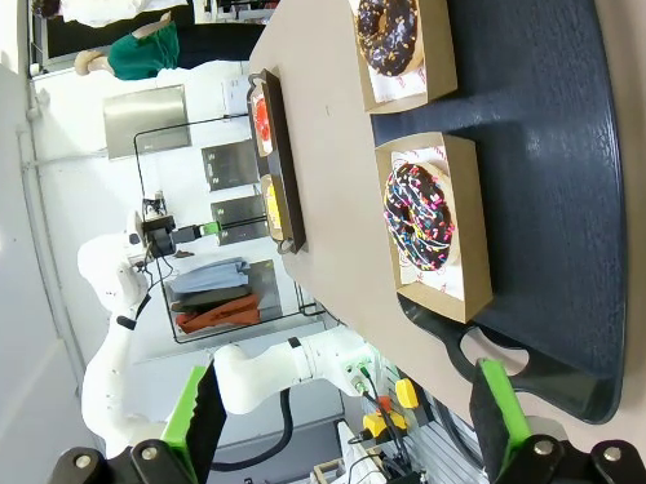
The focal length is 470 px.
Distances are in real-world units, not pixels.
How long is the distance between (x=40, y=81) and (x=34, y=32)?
0.531 m

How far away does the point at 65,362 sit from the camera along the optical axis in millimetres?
3764

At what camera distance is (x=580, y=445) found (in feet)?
0.897

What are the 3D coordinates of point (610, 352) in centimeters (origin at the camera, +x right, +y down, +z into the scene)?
(17.1, 6.7, 23.8)

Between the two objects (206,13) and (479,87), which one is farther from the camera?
(206,13)

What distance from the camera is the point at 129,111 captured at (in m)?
4.076

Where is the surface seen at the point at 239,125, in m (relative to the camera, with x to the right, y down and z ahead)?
(-0.802, -1.110, 4.351)

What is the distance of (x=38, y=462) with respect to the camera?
2.608m

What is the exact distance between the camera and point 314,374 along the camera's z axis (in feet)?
3.600

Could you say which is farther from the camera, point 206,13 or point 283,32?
point 206,13

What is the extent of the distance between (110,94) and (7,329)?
2385 mm

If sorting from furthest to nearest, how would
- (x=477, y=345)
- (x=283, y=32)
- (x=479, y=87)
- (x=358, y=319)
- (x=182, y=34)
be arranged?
(x=182, y=34)
(x=283, y=32)
(x=358, y=319)
(x=477, y=345)
(x=479, y=87)

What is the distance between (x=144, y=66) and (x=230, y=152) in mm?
1667

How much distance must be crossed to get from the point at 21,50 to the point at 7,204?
147.5 centimetres

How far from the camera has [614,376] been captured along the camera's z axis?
22.7cm

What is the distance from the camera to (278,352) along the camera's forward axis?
3.578 ft

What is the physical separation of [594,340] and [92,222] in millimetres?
4466

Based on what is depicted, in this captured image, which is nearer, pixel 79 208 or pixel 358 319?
pixel 358 319

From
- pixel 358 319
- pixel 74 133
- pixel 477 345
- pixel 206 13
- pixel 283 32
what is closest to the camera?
pixel 477 345

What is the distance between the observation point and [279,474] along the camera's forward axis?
459.2 cm

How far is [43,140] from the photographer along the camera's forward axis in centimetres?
387.6

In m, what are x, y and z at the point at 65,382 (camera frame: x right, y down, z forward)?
(-2.302, 1.244, 3.615)

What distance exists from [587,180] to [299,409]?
15.514 ft
